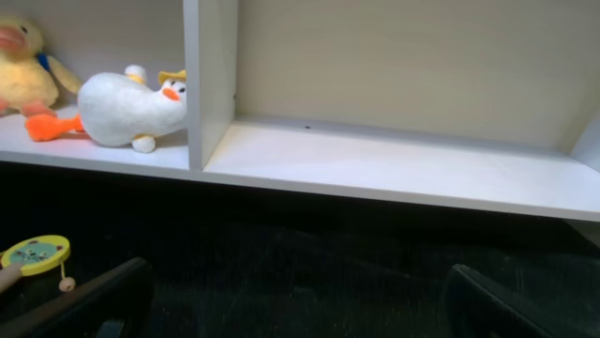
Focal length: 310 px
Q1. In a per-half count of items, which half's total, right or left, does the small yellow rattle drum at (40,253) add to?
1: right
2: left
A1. 2

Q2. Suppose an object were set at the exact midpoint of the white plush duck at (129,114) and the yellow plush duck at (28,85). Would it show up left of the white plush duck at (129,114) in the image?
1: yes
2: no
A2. 1

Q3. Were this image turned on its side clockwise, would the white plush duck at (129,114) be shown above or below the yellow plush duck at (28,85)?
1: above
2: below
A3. 2

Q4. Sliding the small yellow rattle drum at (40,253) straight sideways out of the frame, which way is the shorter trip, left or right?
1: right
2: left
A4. 2

